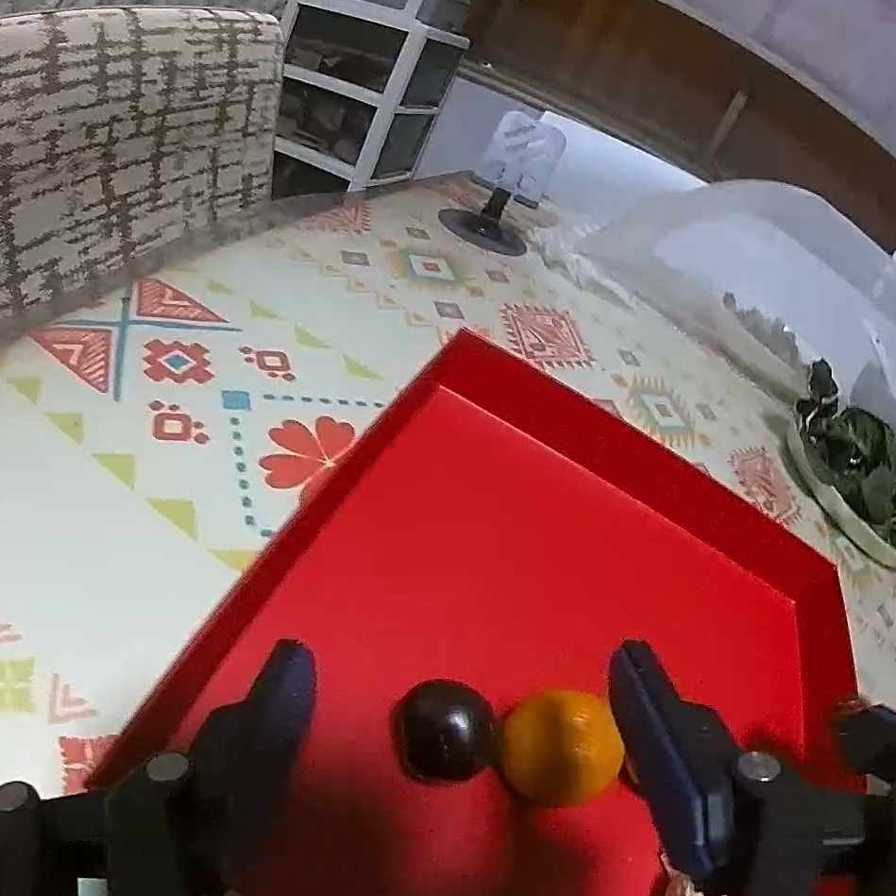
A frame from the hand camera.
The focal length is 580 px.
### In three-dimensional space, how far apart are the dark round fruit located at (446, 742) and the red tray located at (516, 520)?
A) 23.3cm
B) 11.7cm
B

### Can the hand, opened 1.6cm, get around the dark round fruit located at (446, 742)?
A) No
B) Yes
A

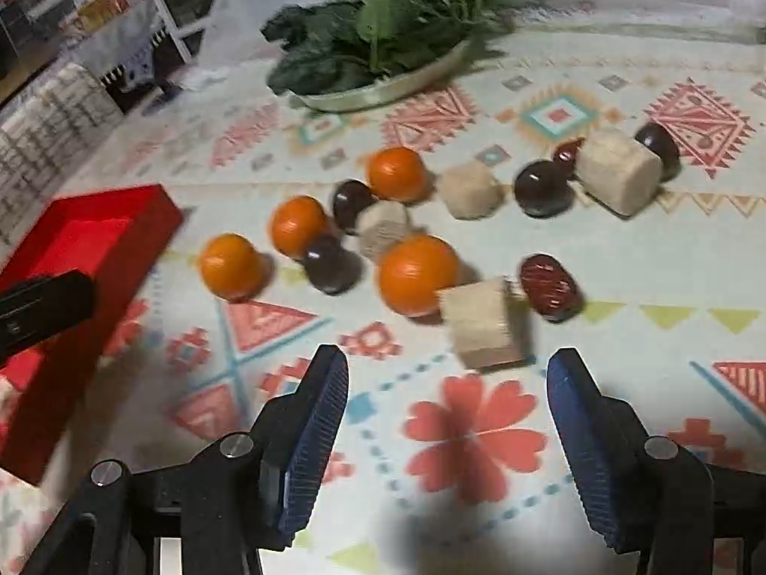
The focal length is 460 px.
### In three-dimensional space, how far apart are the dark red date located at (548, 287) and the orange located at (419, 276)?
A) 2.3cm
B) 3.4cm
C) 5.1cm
C

